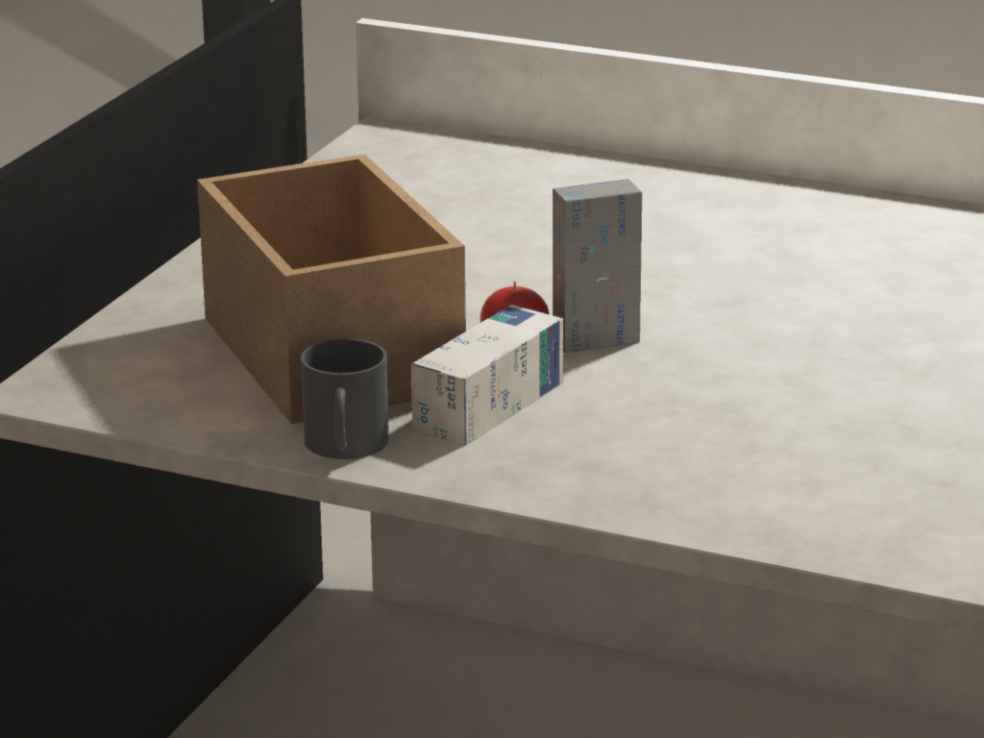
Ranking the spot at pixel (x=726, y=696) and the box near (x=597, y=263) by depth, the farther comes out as the spot at pixel (x=726, y=696).
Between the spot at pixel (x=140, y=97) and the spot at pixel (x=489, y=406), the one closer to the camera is the spot at pixel (x=489, y=406).
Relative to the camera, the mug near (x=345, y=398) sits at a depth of 2.86 m.
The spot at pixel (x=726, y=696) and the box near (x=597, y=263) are 1.01 m apart.
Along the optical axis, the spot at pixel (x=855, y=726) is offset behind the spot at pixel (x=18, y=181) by 0.59 m.
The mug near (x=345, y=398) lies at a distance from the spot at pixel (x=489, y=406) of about 0.17 m.
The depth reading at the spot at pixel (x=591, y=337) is 3.12 m.
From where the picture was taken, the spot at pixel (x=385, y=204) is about 3.13 m away.
